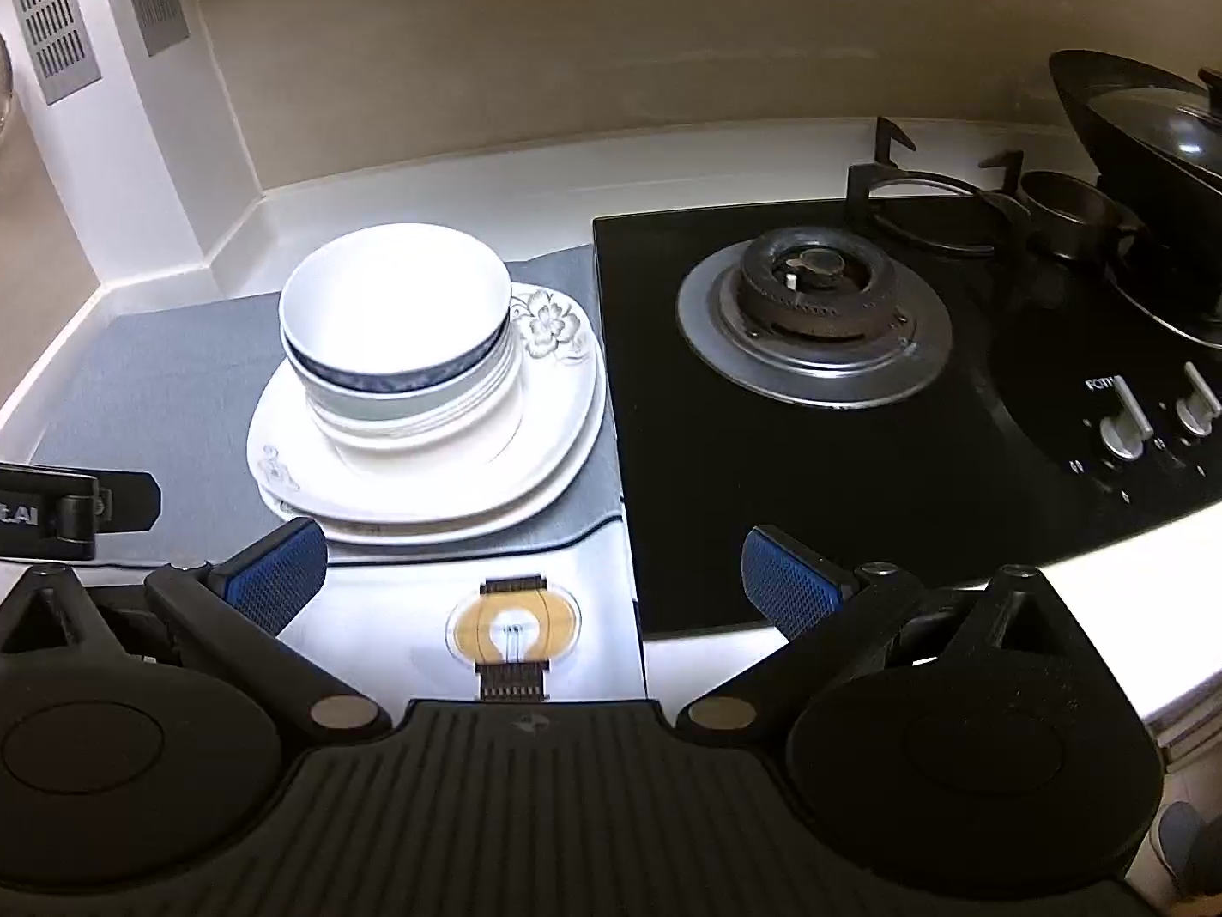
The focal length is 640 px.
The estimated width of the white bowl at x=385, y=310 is 11.2 cm.
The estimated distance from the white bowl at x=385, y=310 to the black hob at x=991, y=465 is 35.7 cm.
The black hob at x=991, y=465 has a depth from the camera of 31.2 cm.
